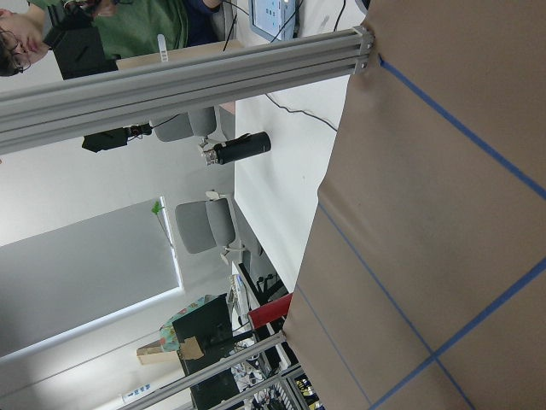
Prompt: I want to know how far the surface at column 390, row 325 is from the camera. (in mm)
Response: 815 mm.

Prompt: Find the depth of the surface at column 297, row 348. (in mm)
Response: The camera is 1443 mm from the surface at column 297, row 348.

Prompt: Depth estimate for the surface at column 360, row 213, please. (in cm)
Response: That's 78.0 cm.

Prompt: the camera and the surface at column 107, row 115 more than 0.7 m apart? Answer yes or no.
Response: no

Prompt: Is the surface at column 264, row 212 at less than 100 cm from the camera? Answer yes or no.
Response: no

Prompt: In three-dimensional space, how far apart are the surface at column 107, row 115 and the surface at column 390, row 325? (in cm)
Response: Around 66.1 cm, point to point.

